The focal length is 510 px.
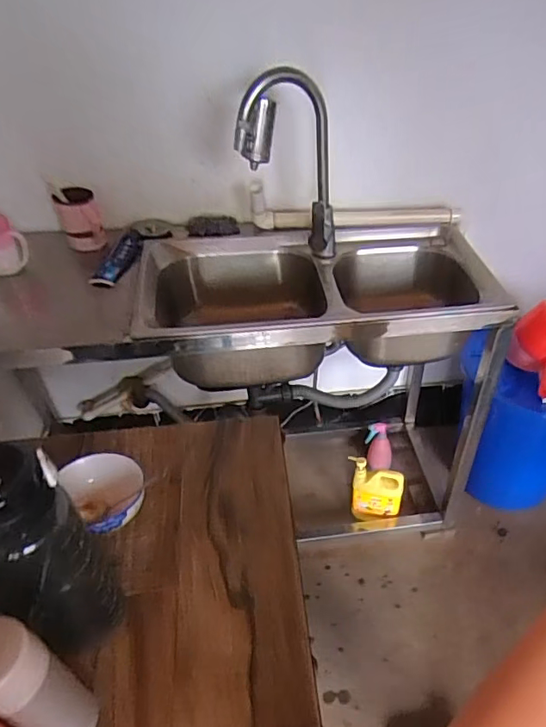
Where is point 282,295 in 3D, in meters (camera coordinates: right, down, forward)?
(0.036, -0.149, 1.351)

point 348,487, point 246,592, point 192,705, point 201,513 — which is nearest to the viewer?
point 192,705

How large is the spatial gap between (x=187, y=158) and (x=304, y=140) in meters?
0.260

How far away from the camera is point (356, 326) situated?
103.3 cm

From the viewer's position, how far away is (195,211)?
4.705 ft

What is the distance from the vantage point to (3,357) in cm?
100.6

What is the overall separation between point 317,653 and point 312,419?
77.2cm

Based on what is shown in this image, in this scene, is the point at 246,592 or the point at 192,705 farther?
the point at 246,592

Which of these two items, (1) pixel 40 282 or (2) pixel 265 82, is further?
(1) pixel 40 282

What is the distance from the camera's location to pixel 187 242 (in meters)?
1.323

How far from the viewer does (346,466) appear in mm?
1683

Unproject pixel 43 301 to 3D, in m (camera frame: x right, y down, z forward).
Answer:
(-0.457, -0.103, 1.190)

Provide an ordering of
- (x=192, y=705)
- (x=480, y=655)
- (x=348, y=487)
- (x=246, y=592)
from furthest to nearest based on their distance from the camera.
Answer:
(x=348, y=487)
(x=480, y=655)
(x=246, y=592)
(x=192, y=705)

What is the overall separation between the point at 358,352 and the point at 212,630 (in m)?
0.749

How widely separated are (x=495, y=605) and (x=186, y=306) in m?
1.137

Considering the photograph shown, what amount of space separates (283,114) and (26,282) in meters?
0.625

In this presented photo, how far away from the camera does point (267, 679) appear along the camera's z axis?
0.512m

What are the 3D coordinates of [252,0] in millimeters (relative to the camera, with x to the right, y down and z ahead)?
(-16, -560, 993)

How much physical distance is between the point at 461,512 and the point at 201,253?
40.26 inches

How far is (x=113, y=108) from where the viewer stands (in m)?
1.214

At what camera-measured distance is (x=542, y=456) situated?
1.330 m

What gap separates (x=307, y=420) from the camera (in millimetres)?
1752
